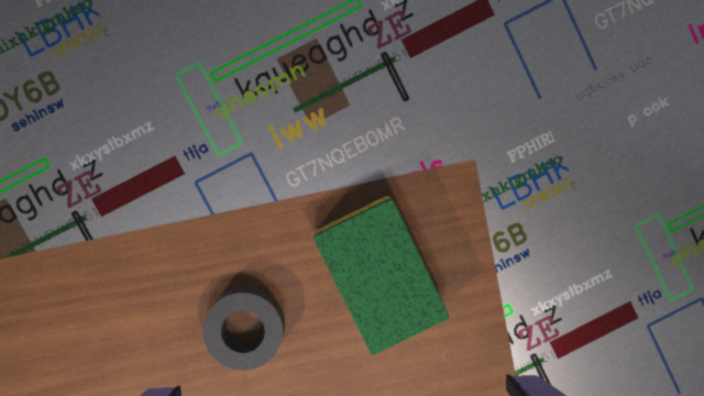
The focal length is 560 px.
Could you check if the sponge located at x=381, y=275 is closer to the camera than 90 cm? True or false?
true
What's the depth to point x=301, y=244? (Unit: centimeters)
around 42.3 cm
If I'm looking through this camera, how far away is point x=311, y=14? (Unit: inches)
around 16.2 in
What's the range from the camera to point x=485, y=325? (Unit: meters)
around 0.433 m
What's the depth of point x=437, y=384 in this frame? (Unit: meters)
around 0.435 m
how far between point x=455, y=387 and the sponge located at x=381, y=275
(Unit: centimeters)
around 11.8 cm
